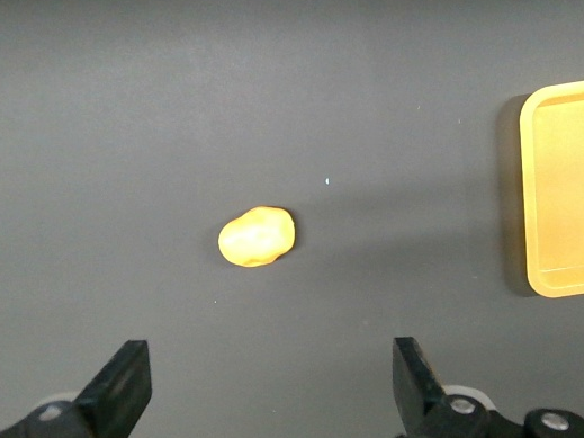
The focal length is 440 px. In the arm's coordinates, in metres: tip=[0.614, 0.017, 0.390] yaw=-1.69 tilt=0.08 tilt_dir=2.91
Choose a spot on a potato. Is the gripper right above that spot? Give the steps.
Potato: pixel (258, 237)
Where the gripper would land: (295, 199)
Offset right in the picture ~ -0.044 m
Offset up in the picture ~ -0.037 m
Picture right, in the arm's axes = (cos(yaw), sin(yaw)) = (cos(-1.69), sin(-1.69)) = (-0.119, -0.993)
Picture up, in the arm's axes = (-sin(yaw), cos(yaw)) = (0.993, -0.119)
Move = offset right * picture right + offset up * picture up = -0.044 * (-0.119, -0.993) + (-0.037) * (0.993, -0.119) = (-0.032, 0.048) m
Target = tip + move = (0.614, 0.017) + (-0.032, 0.048) = (0.582, 0.065) m
Distance to move = sqrt((-0.032)**2 + 0.048**2) = 0.058 m
Lined up (within 0.02 m)? 0.058 >= 0.02, so no
